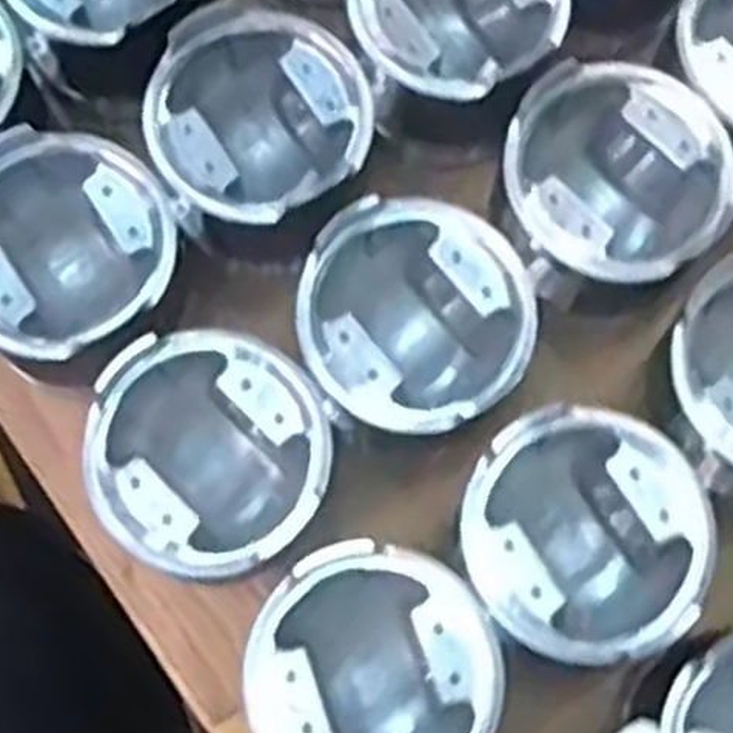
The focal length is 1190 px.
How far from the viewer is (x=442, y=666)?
1.523 feet

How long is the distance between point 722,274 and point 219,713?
300mm

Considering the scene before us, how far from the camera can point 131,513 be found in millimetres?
475

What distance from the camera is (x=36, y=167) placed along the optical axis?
52.4 cm

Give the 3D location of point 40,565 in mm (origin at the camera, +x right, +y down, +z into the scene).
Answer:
(-178, 109, 645)

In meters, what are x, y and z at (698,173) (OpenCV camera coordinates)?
(0.148, -0.086, 0.532)

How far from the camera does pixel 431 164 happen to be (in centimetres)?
60.7

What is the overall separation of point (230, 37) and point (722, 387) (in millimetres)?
269

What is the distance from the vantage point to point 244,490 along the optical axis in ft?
1.748

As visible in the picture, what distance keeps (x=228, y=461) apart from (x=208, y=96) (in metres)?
0.172

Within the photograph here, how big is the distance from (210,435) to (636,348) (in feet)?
0.702

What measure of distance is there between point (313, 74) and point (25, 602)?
1.072 ft

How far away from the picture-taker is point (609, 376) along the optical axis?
0.589m

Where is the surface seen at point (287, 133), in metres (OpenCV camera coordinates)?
(-0.039, -0.113, 0.571)

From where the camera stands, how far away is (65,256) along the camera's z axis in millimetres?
552

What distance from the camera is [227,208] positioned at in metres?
0.509

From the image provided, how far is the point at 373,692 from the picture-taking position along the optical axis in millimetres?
511

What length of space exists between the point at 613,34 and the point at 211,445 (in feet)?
0.976
